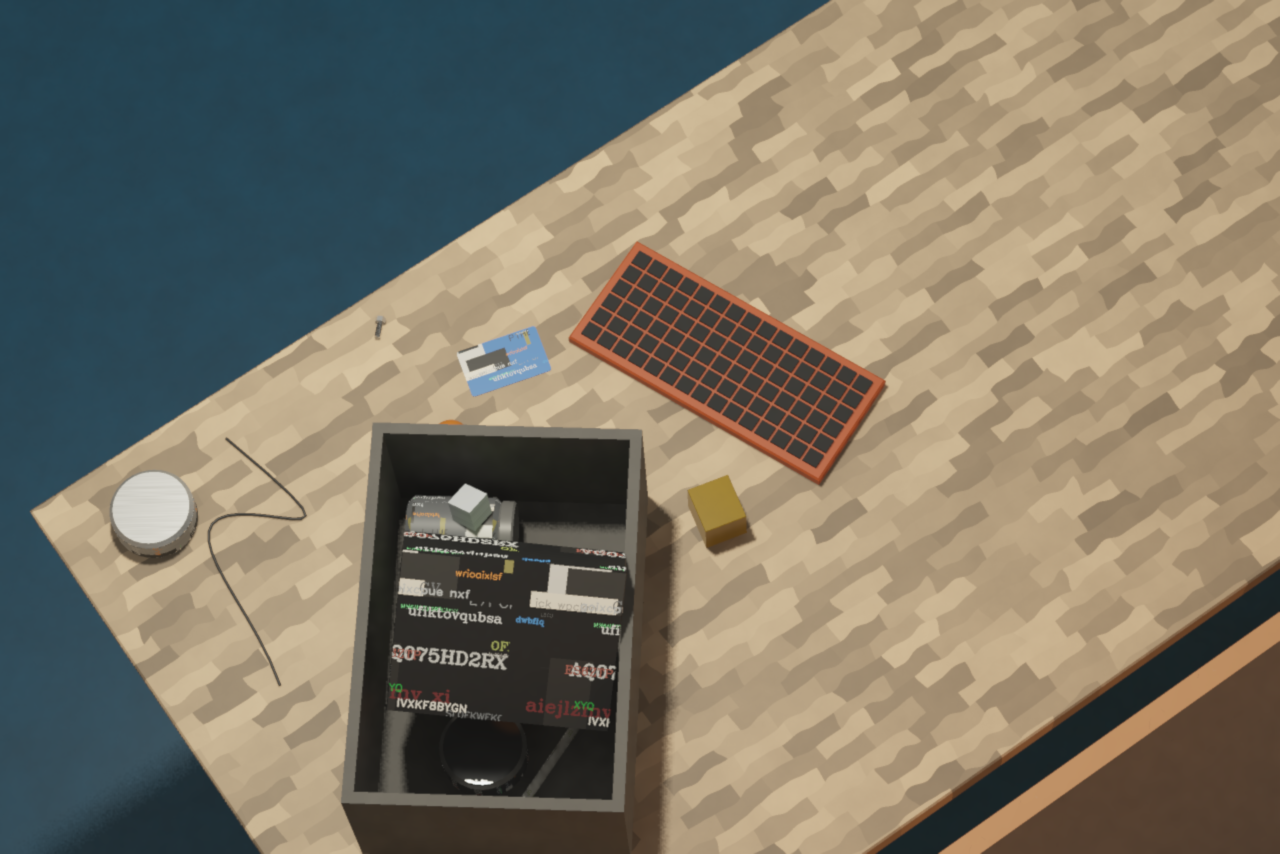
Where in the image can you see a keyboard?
[727, 362]

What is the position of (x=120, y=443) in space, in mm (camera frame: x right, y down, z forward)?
(-677, 22, 4204)

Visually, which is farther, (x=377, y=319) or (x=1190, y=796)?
(x=377, y=319)

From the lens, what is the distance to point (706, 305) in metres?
3.312

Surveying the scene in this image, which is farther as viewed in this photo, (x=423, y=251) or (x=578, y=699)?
(x=423, y=251)

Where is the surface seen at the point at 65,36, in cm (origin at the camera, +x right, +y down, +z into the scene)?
(-79.3, -53.9, 444.9)

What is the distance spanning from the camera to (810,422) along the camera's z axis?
3253mm

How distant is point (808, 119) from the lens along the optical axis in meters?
3.409

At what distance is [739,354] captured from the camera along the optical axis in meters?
3.289

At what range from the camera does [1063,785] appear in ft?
8.856

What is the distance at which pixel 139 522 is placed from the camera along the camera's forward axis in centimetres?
321.7

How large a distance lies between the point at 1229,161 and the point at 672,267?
595 mm

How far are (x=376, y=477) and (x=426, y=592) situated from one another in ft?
0.507

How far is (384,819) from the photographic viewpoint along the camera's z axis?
2998mm

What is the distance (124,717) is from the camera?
405.5cm

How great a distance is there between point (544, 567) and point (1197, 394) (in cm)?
73.3

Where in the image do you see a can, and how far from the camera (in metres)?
(153,513), 3.220 metres

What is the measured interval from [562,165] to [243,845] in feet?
3.334

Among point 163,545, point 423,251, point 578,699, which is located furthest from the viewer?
point 423,251
